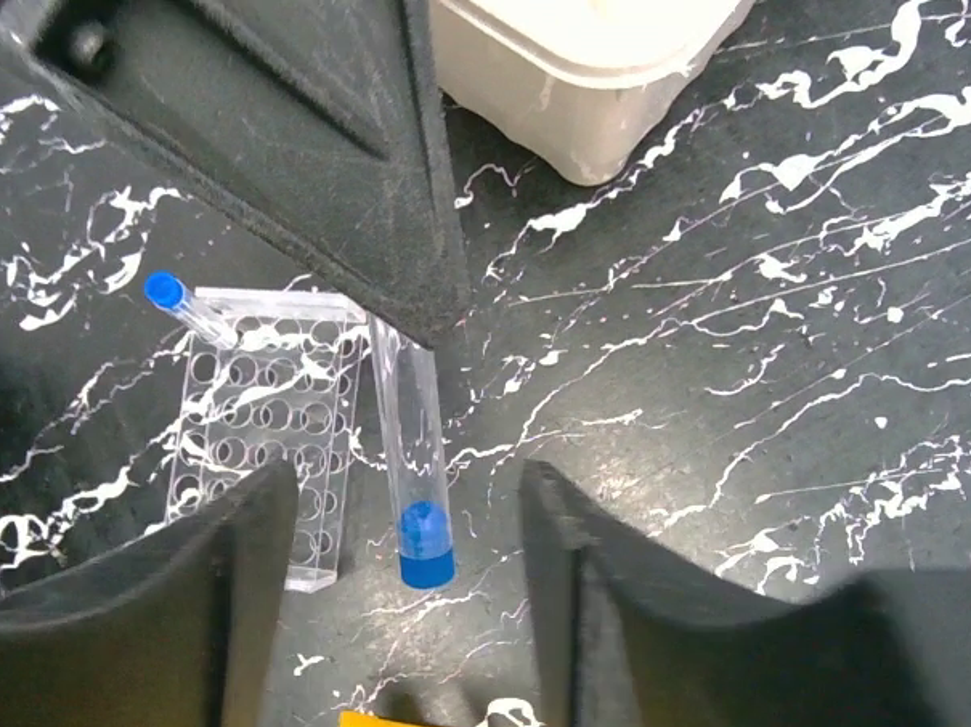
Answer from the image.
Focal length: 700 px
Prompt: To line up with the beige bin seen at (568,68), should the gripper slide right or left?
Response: right

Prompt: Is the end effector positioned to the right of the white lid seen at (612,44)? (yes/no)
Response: no

